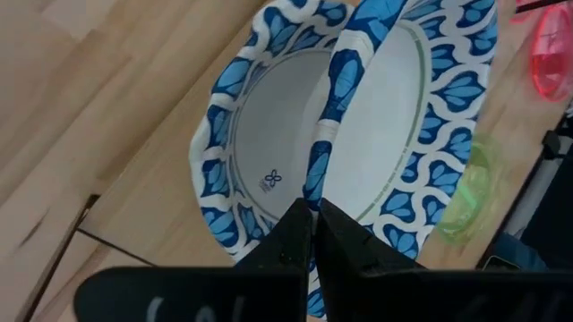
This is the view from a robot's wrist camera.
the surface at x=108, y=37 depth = 187 millimetres
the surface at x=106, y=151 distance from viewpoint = 199 millimetres
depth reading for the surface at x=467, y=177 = 405 millimetres
